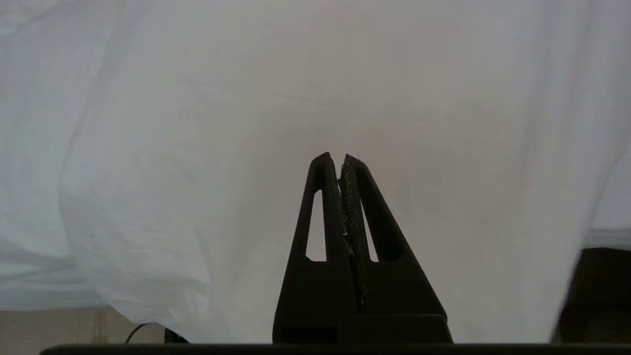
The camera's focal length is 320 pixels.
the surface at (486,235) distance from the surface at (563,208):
4.4 cm.
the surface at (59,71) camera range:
32.3 cm.
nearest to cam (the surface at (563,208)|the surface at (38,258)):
The surface at (563,208).
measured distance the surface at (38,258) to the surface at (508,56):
45.3 cm.
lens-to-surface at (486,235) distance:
19.5 cm.
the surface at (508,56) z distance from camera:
18.4 cm.
